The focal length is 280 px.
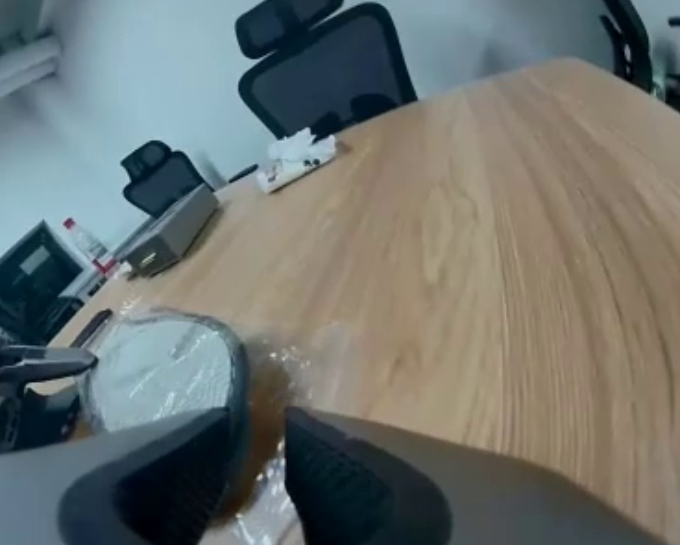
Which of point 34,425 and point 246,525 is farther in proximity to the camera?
point 34,425

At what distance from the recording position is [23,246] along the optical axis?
1.451m

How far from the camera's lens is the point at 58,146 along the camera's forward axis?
1623mm

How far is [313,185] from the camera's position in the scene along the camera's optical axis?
40.6cm

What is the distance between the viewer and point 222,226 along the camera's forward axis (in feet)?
1.560

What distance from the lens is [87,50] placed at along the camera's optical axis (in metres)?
1.185

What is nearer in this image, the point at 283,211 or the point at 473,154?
the point at 473,154

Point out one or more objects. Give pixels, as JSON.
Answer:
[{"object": "shoe", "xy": [154, 372]}]

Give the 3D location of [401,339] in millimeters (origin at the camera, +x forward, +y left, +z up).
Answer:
(153, -34, -35)

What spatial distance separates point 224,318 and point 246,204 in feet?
1.086

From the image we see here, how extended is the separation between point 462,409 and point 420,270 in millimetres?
93

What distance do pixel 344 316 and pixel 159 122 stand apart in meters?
2.125

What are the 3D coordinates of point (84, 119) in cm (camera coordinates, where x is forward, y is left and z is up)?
(157.5, 209.9, 140.4)

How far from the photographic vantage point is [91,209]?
193.9cm

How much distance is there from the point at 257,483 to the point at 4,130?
3.337 m

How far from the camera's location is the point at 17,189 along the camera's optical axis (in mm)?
1339

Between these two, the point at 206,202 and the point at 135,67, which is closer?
the point at 206,202

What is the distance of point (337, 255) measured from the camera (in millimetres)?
241
